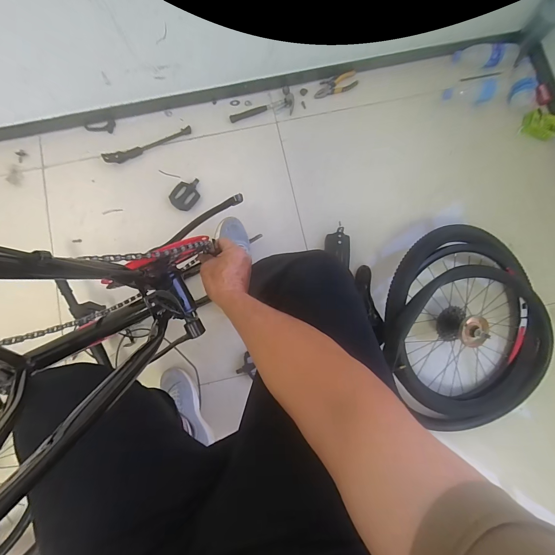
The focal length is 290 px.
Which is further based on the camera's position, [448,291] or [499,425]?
[499,425]

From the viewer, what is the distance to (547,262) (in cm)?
88.4

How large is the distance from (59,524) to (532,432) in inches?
64.54

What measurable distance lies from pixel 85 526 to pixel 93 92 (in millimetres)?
1078

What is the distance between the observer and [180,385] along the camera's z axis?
2.717 feet

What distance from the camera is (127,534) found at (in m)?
0.352

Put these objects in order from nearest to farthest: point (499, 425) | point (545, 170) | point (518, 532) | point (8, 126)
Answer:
1. point (518, 532)
2. point (545, 170)
3. point (8, 126)
4. point (499, 425)

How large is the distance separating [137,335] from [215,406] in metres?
0.321

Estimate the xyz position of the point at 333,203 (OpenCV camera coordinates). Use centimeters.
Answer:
(17.9, -24.0, 94.2)

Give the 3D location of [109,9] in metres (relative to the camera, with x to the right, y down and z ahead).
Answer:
(-0.405, -0.646, 0.703)

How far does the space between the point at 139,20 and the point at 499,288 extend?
1197 millimetres

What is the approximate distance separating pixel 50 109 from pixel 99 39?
0.303 meters

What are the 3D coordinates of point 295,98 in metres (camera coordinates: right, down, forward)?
(0.062, -0.605, 0.985)

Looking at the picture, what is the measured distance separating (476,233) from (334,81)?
0.672m

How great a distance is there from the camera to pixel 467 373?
840 mm

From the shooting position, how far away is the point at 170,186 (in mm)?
987

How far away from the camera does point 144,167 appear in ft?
3.212

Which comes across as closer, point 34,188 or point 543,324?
point 543,324

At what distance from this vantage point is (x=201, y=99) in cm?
100.8

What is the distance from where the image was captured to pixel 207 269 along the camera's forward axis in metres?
0.453

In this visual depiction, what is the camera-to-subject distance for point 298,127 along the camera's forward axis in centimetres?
97.6

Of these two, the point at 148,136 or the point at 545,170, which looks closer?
the point at 545,170

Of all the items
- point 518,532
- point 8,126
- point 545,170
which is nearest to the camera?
point 518,532
